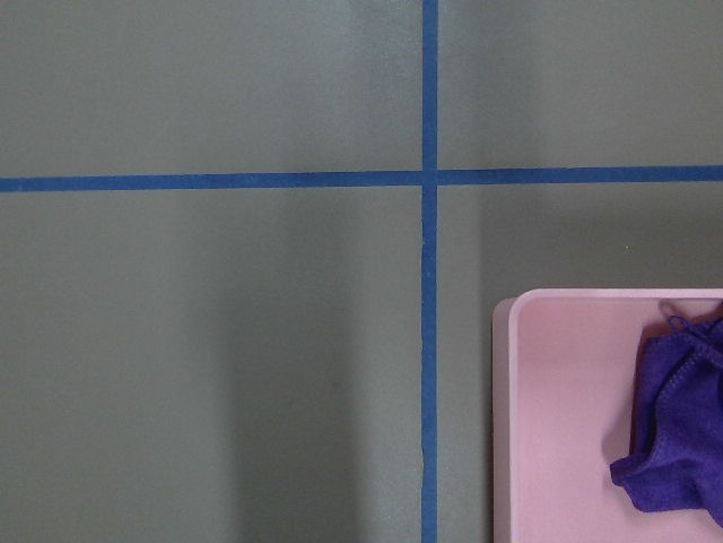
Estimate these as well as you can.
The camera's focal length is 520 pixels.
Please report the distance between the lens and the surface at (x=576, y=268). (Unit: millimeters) about 340 mm
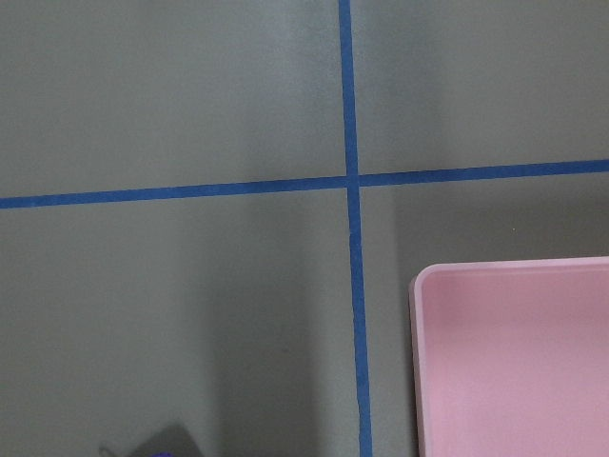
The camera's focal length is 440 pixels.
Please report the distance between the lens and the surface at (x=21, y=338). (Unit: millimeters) about 392 mm
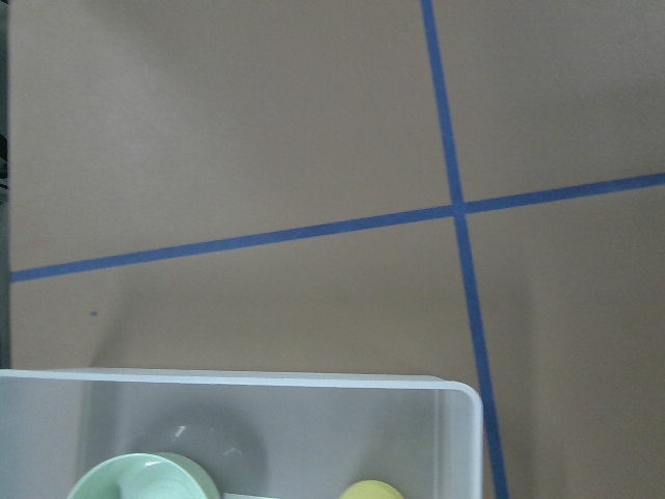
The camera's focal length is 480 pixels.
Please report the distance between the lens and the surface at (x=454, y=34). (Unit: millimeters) about 412 mm
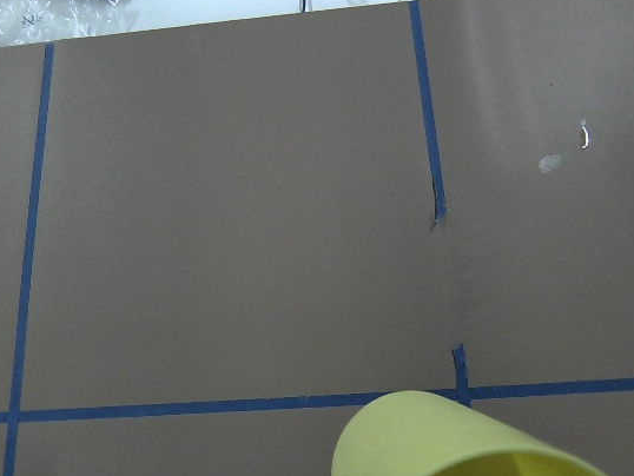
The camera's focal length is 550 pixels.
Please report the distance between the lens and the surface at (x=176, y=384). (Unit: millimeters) about 483 mm
